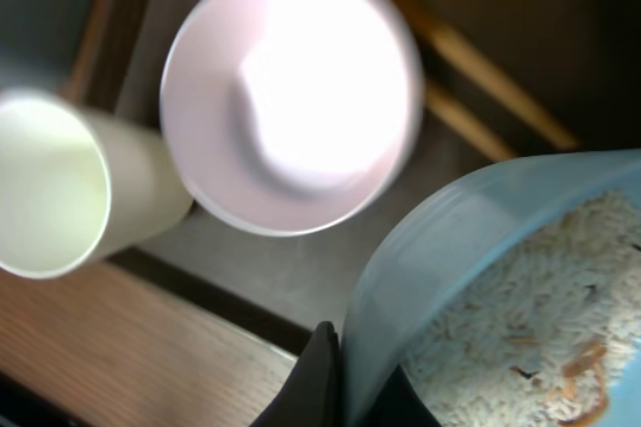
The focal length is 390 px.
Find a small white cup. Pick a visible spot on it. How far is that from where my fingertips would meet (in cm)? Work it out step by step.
Where the fingertips would meet: at (342, 354), depth: about 9.5 cm
Small white cup: at (75, 190), depth: about 17.7 cm
Ahead = object depth - fingertip depth = 17.7 - 9.5 = 8.2 cm
Right of the fingertips: about -12.3 cm
Down from the fingertips: about -4.5 cm
Straight-line distance = sqrt(ahead^2 + right^2 + down^2) = sqrt(8.2^2 + (-12.3)^2 + (-4.5)^2) = 15.5 cm
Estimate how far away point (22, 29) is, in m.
0.210
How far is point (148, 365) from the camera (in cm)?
25.3
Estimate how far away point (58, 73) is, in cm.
23.8
